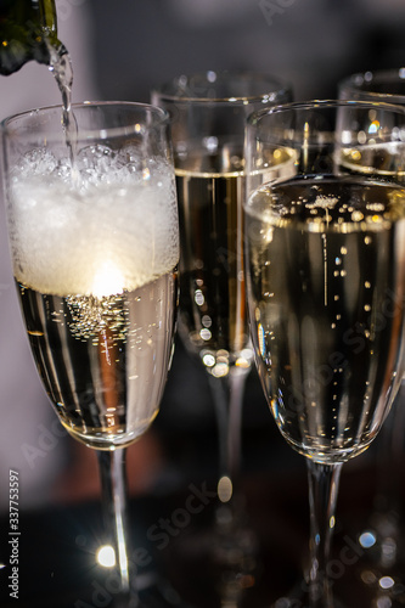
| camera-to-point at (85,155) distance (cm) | 41 |
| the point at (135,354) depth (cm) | 41 |
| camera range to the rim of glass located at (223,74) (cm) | 52 |
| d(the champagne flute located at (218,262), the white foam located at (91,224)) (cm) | 9 |
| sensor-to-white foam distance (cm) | 39 |
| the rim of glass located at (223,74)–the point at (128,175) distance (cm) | 14 |
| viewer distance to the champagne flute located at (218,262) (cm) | 46 |
